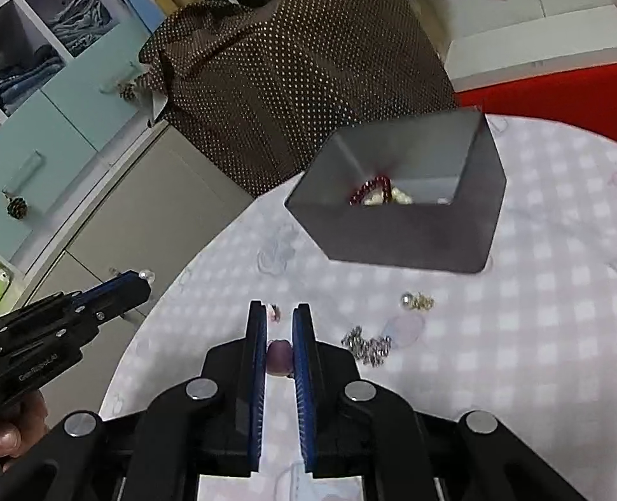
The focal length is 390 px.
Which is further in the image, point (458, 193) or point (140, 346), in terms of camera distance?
point (140, 346)

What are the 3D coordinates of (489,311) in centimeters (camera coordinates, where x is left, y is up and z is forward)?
(-11.3, -4.0, 22.5)

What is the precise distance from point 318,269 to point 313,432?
27.0cm

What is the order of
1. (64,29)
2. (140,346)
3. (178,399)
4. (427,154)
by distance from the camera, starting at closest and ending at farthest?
(178,399) → (427,154) → (140,346) → (64,29)

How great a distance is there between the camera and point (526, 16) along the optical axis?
0.978 meters

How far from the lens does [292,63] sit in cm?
66.0

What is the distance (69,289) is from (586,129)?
54.84 inches

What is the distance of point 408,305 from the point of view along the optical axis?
264mm

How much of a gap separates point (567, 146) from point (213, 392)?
31.1cm

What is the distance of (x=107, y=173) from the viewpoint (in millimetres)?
905

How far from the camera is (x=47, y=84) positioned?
760 millimetres

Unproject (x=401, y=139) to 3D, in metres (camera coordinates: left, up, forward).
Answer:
(-0.077, 0.089, 0.307)

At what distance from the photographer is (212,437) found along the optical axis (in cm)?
7.0

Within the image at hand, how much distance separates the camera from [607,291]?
0.180 meters

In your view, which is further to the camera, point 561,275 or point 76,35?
point 76,35

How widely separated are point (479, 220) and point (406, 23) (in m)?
0.825

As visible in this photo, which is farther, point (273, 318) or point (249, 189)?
point (249, 189)

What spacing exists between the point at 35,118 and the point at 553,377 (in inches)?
41.63

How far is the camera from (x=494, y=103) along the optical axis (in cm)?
96.3

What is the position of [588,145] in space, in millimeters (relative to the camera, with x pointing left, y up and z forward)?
(-224, 76, 245)

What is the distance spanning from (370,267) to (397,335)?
7.1 centimetres

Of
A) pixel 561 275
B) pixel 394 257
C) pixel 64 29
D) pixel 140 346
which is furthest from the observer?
pixel 64 29

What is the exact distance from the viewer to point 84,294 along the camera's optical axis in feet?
0.759
